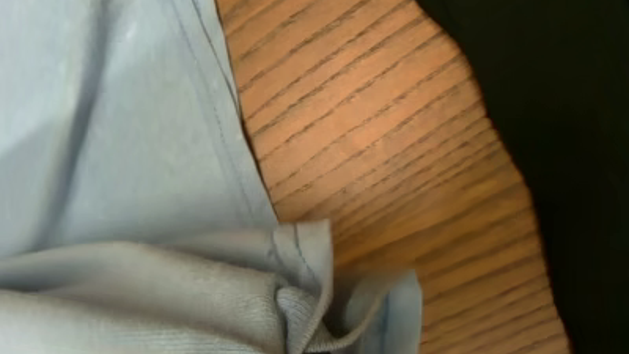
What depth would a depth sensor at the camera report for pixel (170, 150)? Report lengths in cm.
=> Maybe 22.7 centimeters.
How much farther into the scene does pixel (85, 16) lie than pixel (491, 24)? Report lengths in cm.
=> Just about 3.9 centimeters.
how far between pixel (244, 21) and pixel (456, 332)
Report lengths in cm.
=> Approximately 15.8 centimeters.
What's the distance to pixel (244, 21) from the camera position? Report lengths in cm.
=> Close to 22.1 centimeters.
